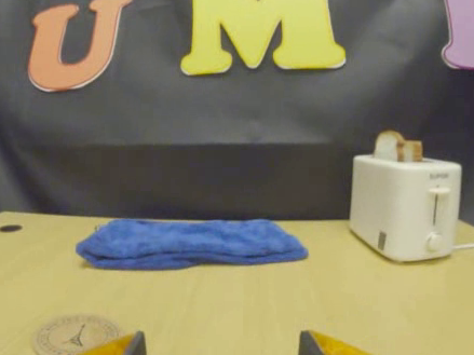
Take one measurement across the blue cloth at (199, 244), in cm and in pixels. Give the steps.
True size ~ 36.9 cm
Endpoints: (78, 244), (300, 244)
Size in pixels = 300 - 78 = 222 px
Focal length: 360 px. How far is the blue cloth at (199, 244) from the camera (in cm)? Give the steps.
Distance = focal length * true size / size in pixels = 360 * 36.9 / 222 = 59.8 cm
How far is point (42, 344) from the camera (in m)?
0.289
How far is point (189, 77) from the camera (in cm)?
76.0
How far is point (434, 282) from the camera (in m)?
0.414
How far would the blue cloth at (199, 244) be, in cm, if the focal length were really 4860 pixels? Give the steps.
Distance = focal length * true size / size in pixels = 4860 * 36.9 / 222 = 807.8 cm
